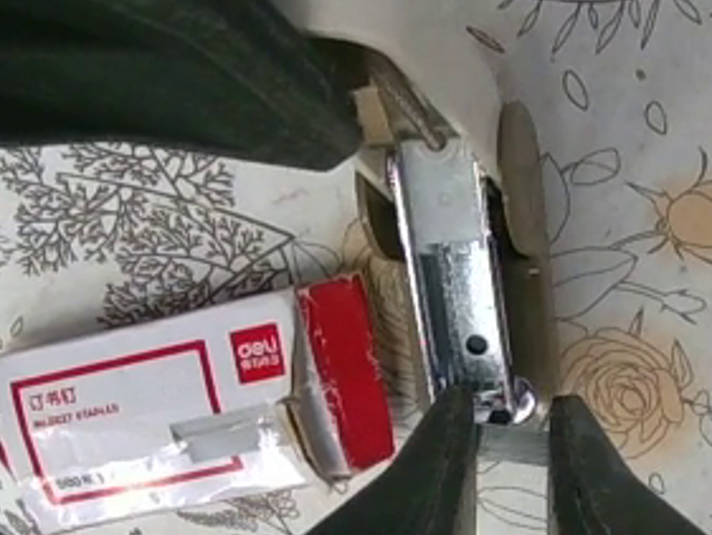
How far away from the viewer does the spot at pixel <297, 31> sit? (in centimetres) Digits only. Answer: 11.0
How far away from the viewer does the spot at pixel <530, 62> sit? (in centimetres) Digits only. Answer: 17.9
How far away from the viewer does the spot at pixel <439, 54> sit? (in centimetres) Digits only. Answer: 12.7
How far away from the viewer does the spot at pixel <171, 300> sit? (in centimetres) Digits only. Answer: 21.0
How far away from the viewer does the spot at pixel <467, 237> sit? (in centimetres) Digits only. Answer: 15.4
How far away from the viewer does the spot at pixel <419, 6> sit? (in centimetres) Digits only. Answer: 12.1
